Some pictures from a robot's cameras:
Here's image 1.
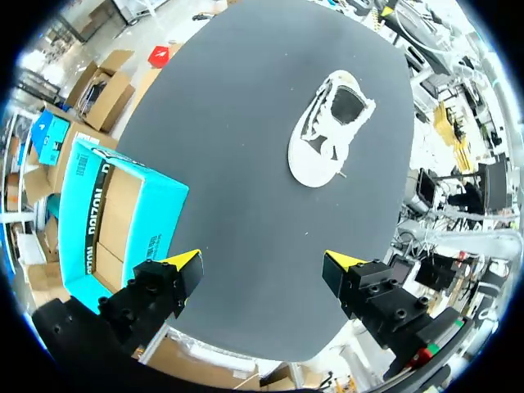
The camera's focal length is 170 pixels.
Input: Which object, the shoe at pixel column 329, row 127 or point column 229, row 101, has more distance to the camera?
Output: Point column 229, row 101.
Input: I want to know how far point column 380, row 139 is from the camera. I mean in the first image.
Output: 32.8 cm.
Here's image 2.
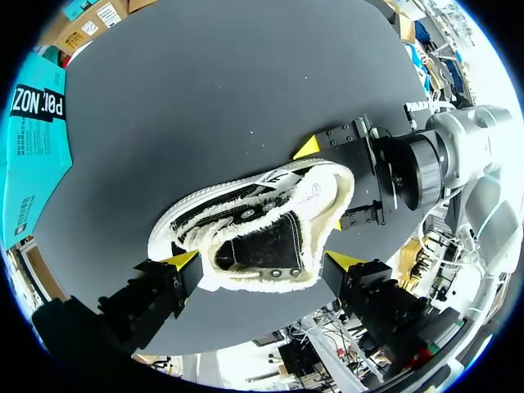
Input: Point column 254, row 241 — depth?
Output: 13.4 cm.
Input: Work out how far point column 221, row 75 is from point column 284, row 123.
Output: 10.3 cm.
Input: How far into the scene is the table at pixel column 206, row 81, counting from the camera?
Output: 17.4 cm.
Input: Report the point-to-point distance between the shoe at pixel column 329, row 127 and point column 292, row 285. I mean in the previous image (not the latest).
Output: 29.7 cm.
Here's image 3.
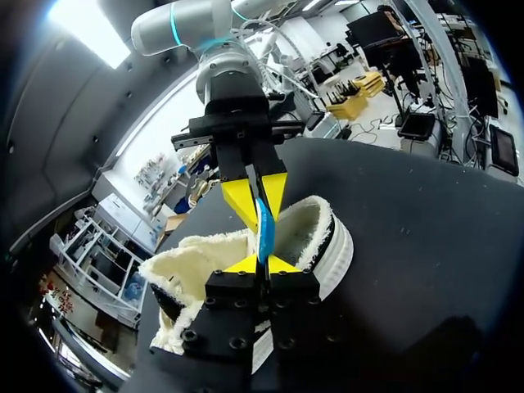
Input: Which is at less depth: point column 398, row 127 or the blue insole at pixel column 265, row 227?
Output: The blue insole at pixel column 265, row 227.
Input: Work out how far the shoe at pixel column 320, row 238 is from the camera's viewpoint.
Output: 10.5 cm.
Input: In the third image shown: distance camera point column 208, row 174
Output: 133.6 cm.
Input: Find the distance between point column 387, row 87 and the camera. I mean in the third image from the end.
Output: 33.8 cm.
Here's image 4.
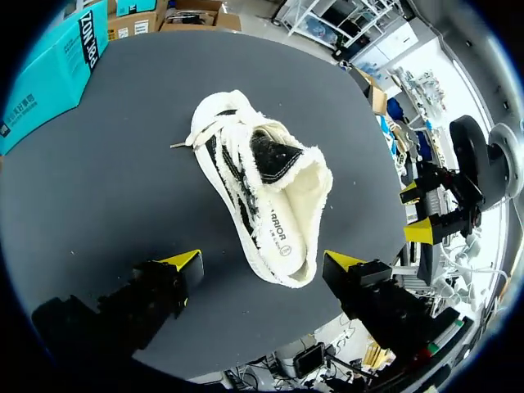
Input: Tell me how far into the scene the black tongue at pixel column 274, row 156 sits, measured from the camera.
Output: 12.5 cm.
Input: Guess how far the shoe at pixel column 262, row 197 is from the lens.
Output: 12.5 cm.
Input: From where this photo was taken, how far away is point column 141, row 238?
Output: 15.9 cm.
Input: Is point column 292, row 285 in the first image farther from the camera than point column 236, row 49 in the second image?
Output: Yes.
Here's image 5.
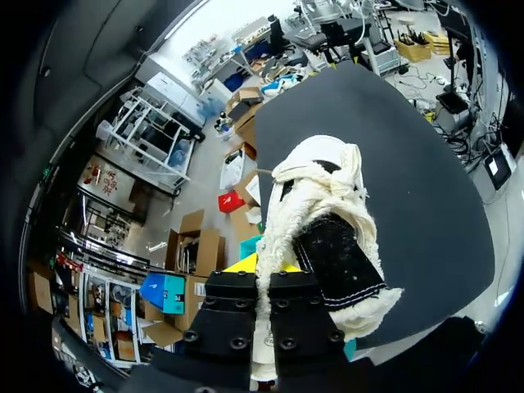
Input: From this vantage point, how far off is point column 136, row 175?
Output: 255.9 cm.
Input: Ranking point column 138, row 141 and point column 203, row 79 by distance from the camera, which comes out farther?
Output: Point column 203, row 79.
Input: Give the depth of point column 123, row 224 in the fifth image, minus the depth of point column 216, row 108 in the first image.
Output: 237.9 cm.
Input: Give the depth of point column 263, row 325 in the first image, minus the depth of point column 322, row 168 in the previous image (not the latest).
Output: 15.9 cm.
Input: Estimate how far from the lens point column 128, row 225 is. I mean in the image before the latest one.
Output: 15.4 cm.
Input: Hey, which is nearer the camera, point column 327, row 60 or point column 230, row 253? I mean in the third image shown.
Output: Point column 230, row 253.
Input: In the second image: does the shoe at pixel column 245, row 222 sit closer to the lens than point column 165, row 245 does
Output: Yes.
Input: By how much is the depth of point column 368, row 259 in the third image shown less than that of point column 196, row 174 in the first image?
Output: 18.3 cm.
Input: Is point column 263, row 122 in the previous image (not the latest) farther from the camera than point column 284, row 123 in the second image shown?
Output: No.
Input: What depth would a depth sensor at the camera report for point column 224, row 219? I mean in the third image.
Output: 37.1 cm.
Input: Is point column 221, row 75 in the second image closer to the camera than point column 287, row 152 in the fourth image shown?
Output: No.
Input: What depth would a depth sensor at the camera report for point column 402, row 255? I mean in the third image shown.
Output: 9.8 cm.
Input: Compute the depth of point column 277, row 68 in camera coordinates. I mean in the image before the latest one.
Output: 32.4 cm.
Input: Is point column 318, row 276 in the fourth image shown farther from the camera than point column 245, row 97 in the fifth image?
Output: No.
